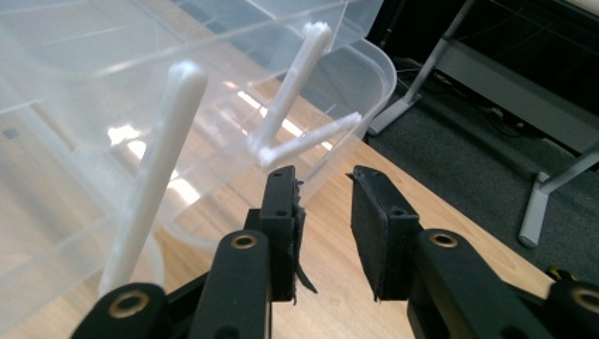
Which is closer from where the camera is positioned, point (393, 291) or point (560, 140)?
point (393, 291)

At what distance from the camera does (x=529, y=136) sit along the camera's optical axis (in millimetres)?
1681

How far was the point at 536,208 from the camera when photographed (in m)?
1.313

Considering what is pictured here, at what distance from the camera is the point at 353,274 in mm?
270

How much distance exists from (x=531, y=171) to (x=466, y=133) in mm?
355

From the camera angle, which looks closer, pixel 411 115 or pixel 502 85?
pixel 502 85

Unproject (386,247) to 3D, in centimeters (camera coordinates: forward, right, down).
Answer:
(7.6, 2.2, 1.9)

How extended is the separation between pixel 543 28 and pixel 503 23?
0.156 metres

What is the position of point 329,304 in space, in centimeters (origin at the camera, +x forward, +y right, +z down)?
(24.9, 2.5, 11.0)

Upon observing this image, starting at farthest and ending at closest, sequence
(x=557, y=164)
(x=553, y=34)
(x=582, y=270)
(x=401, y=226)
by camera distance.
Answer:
(x=557, y=164) > (x=553, y=34) > (x=582, y=270) > (x=401, y=226)

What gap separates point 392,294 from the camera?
79 millimetres

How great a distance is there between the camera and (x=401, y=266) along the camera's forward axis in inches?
3.05

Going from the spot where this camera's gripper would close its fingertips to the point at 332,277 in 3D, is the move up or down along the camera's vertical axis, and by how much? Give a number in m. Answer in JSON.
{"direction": "down", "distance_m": 0.087}

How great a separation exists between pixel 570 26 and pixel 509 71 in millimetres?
643

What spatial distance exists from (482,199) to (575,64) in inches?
29.10

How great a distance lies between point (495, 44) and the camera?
1425 millimetres

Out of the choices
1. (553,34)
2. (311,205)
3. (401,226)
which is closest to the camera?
(401,226)

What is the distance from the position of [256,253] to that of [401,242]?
1.41 inches

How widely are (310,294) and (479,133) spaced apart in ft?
5.545

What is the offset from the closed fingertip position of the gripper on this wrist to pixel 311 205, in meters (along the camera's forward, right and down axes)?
(0.192, 0.004, 0.029)

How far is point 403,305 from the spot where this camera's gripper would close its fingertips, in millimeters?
204

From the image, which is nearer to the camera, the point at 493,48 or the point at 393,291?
the point at 393,291

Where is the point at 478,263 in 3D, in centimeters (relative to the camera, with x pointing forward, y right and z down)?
(6.2, 3.6, 1.9)

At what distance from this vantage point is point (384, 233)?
75mm

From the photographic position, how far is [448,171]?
137.8cm

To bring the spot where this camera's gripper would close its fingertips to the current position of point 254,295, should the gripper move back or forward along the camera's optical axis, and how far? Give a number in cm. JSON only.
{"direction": "back", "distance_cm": 5.8}

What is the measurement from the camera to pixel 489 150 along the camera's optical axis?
154.6 cm
